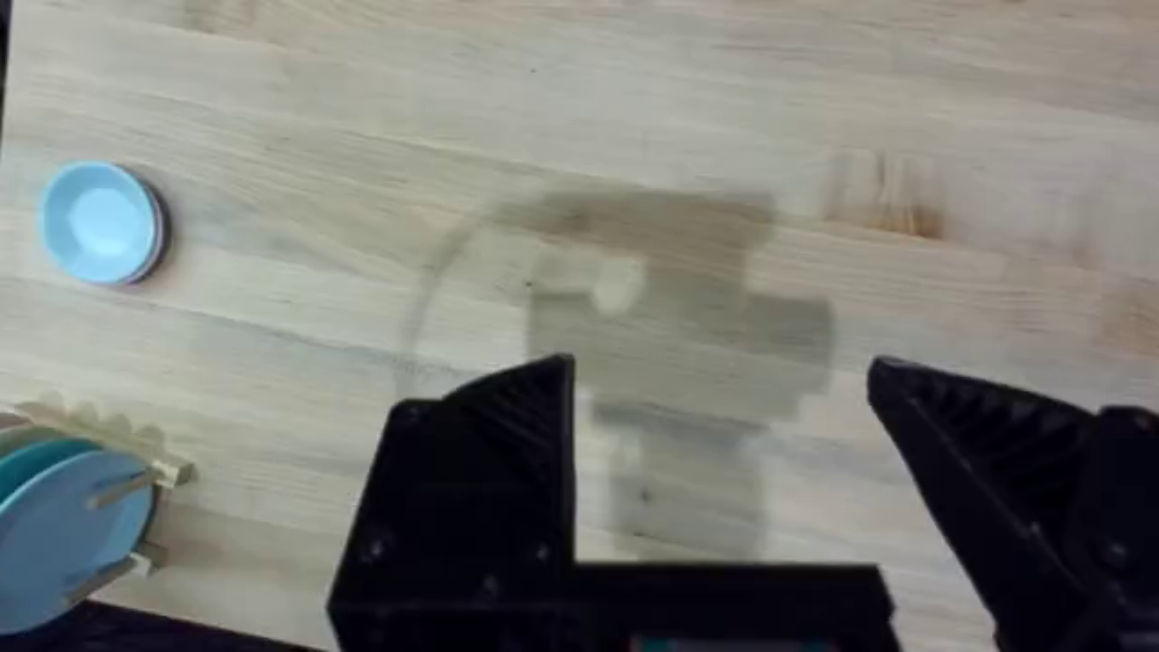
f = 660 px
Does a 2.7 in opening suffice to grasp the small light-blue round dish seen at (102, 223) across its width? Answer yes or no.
No.

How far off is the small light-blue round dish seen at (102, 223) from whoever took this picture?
45 cm.

